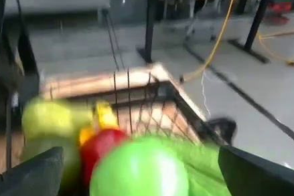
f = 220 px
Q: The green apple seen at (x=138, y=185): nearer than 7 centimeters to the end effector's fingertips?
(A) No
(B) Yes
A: B
